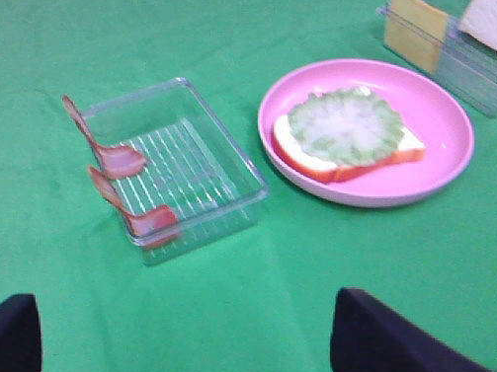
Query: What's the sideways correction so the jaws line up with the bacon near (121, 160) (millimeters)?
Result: 62 left
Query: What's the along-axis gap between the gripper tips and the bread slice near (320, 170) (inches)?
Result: 14.0
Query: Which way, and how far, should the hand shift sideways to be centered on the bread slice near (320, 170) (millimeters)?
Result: 140 right
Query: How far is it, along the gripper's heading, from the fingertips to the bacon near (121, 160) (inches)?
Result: 16.1
